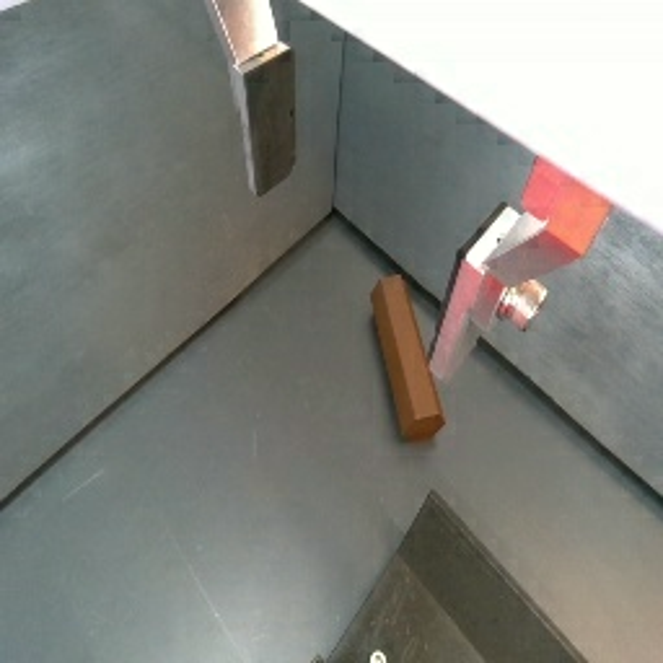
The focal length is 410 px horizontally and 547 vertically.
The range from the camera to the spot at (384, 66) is 37.9 centimetres.
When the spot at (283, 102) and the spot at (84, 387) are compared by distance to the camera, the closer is the spot at (283, 102).
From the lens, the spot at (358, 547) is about 27.0 centimetres away.
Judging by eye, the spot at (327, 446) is 30.3 centimetres from the camera.
